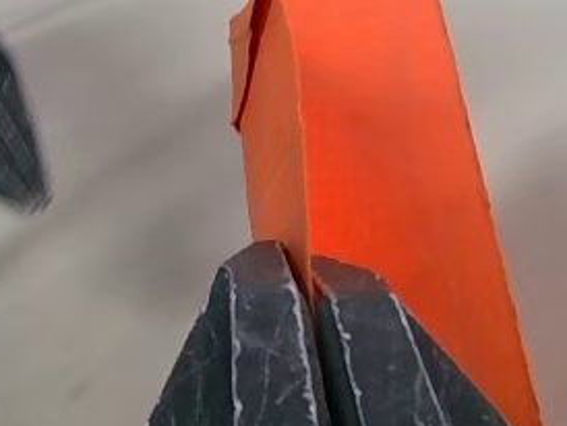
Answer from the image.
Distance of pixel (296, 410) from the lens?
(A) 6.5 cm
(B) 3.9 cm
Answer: (A) 6.5 cm
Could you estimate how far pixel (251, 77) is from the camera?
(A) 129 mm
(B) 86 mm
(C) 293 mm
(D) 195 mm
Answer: (A) 129 mm
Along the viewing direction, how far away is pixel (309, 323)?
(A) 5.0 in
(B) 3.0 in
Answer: (B) 3.0 in
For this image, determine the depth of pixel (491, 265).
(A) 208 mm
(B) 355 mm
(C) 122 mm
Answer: (C) 122 mm
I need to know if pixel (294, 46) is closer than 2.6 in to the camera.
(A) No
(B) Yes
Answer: (A) No
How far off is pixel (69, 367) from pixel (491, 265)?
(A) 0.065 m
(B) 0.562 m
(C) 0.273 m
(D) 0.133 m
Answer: (D) 0.133 m
